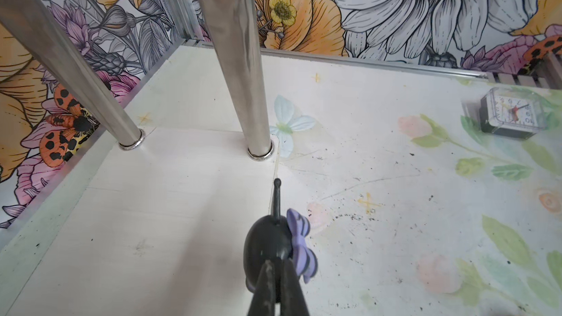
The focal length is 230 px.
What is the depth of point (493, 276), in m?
0.228
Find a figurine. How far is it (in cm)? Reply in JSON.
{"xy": [267, 246], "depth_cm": 11.0}
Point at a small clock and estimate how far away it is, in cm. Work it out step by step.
Location: (511, 115)
Edges: (509, 137), (518, 87)
Size in pixels = sqrt((518 - 509)^2 + (137 - 87)^2) = 51 px
Real size ≈ 6.5 cm
Depth = focal length * real size / size in pixels = 230 * 6.5 / 51 = 29.3 cm
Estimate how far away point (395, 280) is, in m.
0.232
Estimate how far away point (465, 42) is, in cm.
43.1
